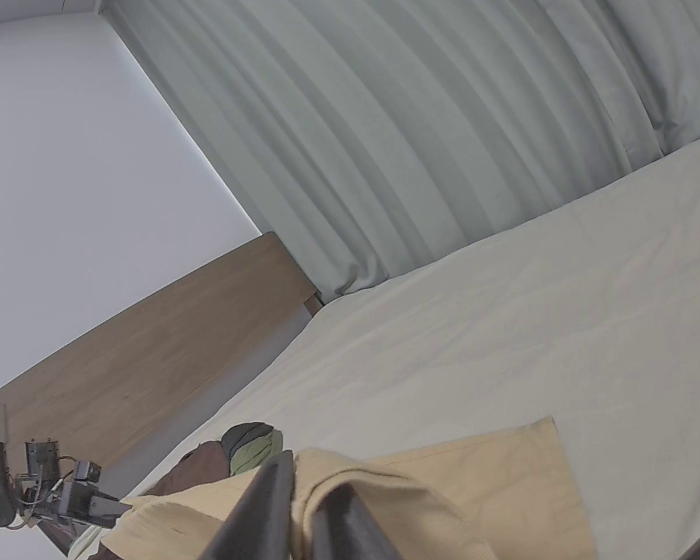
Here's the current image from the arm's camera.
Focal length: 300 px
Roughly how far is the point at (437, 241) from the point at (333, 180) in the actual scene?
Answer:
482 mm
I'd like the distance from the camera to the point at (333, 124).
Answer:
1137 mm
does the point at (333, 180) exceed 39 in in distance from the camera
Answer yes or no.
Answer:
Yes
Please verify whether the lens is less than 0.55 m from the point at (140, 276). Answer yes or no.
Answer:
No
